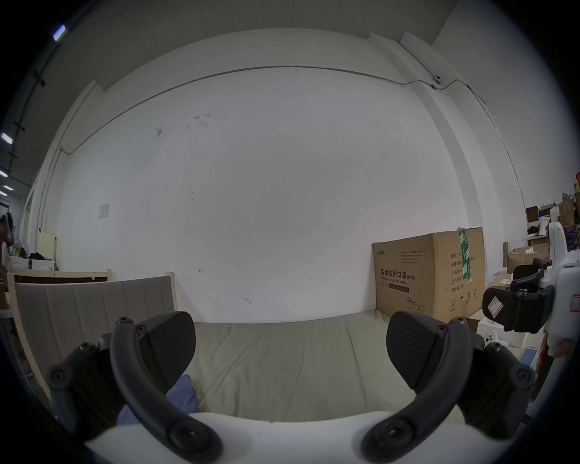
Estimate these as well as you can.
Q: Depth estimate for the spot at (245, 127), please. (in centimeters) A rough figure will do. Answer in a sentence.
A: The spot at (245, 127) lies at roughly 129 cm from the camera.
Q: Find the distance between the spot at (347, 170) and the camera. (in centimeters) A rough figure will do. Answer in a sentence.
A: The photo places the spot at (347, 170) at a depth of 125 cm.
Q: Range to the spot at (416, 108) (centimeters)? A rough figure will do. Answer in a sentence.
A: The camera is separated from the spot at (416, 108) by 138 cm.
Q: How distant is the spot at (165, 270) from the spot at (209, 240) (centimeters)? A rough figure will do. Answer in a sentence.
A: The real-world distance between the spot at (209, 240) and the spot at (165, 270) is approximately 47 cm.
